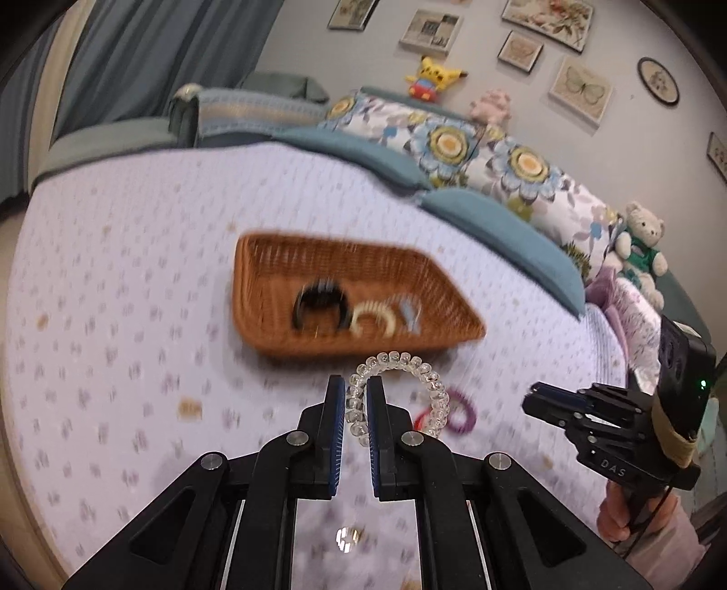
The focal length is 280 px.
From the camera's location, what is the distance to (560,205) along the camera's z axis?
0.75 m

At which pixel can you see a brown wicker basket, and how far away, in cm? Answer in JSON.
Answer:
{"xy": [436, 291], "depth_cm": 39.7}

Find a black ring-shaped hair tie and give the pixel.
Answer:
(321, 307)

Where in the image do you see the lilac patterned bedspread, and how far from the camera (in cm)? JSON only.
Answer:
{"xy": [136, 272], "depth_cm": 26.6}

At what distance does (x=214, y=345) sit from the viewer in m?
0.25

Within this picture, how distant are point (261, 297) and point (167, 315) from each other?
0.11m

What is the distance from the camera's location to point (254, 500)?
0.05 m

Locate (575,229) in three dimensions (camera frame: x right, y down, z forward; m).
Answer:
(0.767, -0.283, 0.738)

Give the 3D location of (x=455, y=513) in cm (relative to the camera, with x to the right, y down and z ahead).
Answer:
(2.3, 4.7, 5.0)

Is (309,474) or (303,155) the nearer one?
(309,474)

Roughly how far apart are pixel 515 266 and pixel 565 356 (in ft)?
1.10

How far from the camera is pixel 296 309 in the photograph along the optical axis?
0.28m

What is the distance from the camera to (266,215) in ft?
1.60

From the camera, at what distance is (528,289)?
0.66 metres

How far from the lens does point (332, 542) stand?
0.15 m

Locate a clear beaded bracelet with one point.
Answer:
(427, 377)

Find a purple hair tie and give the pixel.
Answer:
(464, 415)

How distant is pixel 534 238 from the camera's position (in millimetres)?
736

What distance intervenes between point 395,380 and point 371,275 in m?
0.17

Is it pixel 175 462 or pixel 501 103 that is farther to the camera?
pixel 501 103

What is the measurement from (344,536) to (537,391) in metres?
0.19

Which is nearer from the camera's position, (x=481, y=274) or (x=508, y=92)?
(x=481, y=274)
